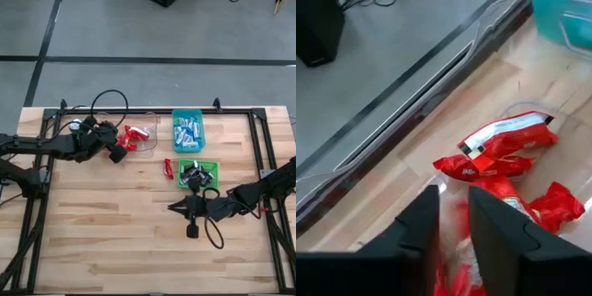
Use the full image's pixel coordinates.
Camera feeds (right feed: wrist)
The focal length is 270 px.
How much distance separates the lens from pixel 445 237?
0.750 feet

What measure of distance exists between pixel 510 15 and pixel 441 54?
1.48m

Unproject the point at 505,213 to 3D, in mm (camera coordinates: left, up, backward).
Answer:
(-18, -19, -80)

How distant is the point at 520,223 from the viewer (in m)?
0.07

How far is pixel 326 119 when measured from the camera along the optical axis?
1.72 meters

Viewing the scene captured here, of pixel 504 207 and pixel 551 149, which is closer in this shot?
pixel 504 207

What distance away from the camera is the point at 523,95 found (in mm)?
290

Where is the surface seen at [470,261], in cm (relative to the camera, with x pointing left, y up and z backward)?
(-1.9, -8.2, -19.3)

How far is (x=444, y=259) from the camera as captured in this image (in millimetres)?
218

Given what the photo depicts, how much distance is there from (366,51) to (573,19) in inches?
77.16

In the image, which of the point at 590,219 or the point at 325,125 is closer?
the point at 590,219

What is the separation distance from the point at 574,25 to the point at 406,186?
24.2 centimetres

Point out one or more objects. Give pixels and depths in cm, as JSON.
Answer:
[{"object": "red candy", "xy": [462, 280], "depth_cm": 18.7}]

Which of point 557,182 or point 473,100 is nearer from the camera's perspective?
point 557,182

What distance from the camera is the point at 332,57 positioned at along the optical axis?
2028mm

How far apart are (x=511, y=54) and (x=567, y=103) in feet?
0.32

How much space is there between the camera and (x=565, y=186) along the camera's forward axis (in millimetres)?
228

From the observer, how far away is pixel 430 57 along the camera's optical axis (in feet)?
5.73
